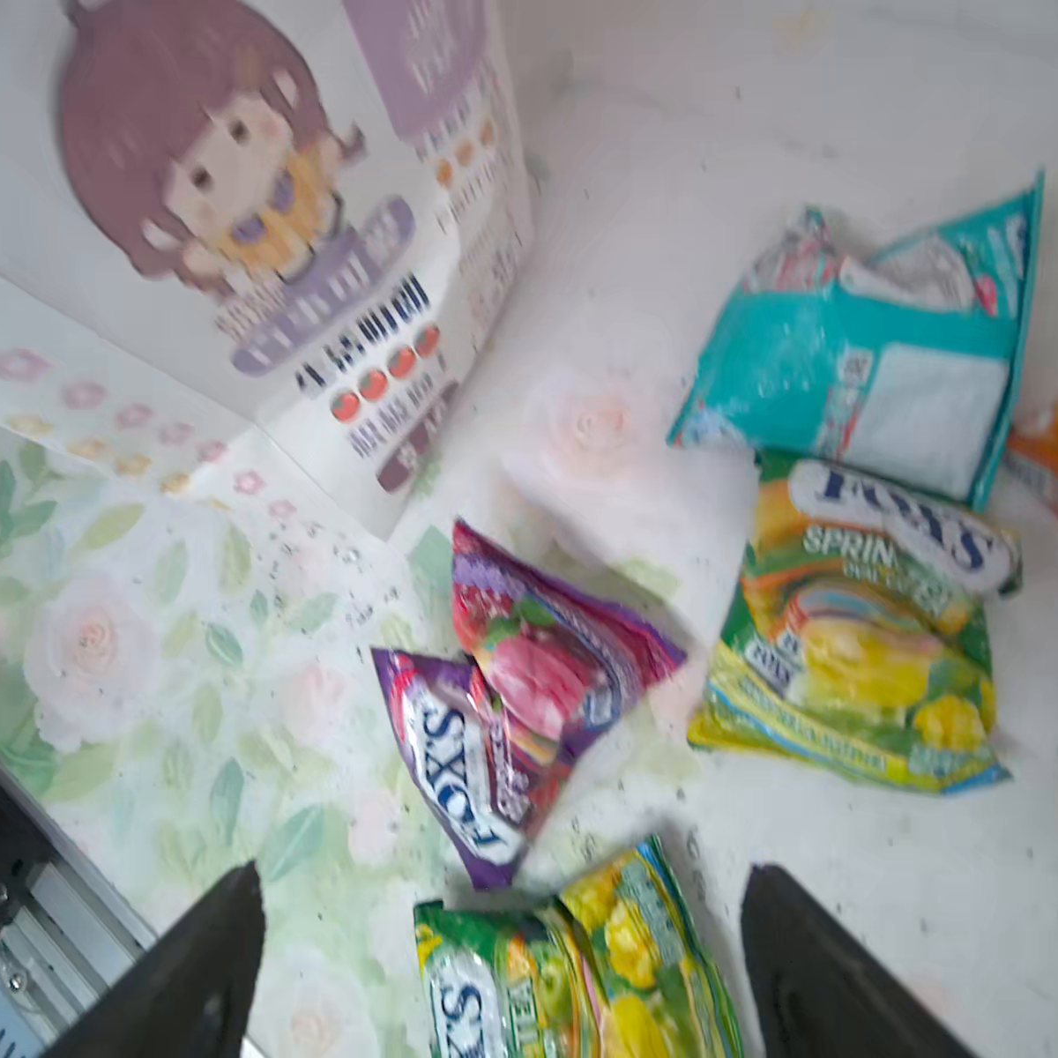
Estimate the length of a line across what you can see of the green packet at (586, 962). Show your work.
Physical span ~ 12.8 cm
Opposite edges: (426, 986), (701, 946)
Apparent span = sqrt((701 - 426)**2 + (986 - 946)**2) = 278 px
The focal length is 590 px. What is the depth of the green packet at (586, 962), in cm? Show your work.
Distance from the camera = focal length * physical span / apparent span = 590 * 12.8 / 278 = 27.2 cm
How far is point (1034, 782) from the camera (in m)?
0.265
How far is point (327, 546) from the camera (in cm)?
37.7
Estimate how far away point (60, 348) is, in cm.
18.4
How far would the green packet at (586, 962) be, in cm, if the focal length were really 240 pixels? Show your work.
Distance from the camera = focal length * physical span / apparent span = 240 * 12.8 / 278 = 11.1 cm
